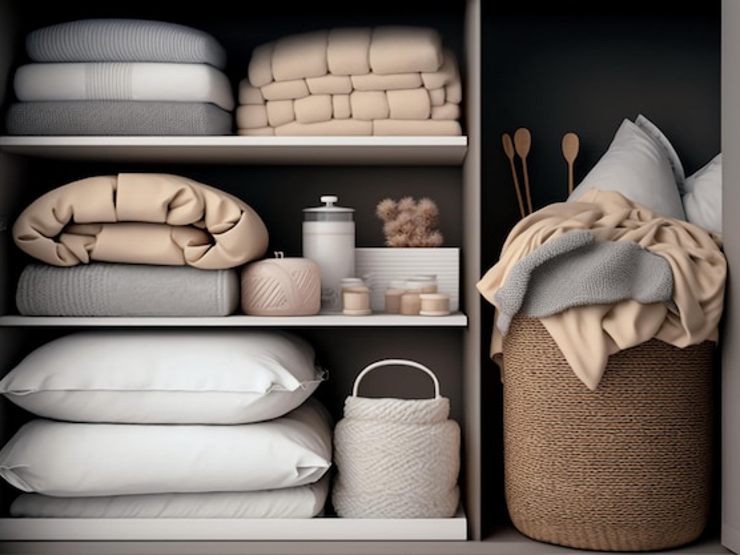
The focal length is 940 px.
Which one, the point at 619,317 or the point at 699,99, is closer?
the point at 619,317

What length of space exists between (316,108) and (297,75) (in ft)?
0.29

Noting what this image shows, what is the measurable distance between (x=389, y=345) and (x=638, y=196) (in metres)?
0.74

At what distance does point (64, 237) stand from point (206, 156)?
40 centimetres

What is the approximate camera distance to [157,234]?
6.72 feet

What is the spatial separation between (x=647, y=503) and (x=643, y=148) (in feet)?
2.77

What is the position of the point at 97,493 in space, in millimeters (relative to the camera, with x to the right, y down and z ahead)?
(-580, 460, 1997)

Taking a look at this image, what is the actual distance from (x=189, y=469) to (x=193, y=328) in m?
0.42

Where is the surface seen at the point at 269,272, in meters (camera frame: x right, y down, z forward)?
(-0.22, -0.01, 2.09)

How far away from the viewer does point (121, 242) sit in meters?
2.04

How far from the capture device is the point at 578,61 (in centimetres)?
243

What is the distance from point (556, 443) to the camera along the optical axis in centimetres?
190

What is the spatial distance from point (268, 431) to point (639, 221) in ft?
2.97

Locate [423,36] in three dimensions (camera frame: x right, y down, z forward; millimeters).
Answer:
(122, -547, 2127)

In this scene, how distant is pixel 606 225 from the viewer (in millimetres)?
1900

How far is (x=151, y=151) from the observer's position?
2151 millimetres

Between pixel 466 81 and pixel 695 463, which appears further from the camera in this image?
pixel 466 81

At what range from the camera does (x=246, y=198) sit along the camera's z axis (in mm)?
2454

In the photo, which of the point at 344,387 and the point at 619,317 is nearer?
the point at 619,317

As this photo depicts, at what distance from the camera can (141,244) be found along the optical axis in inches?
80.5

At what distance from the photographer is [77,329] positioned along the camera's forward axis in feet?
7.93
